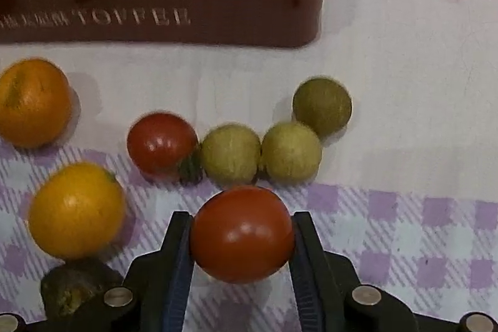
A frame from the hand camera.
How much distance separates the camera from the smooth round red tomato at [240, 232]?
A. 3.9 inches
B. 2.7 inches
A

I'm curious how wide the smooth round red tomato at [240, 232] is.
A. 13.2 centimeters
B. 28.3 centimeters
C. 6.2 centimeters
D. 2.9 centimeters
D

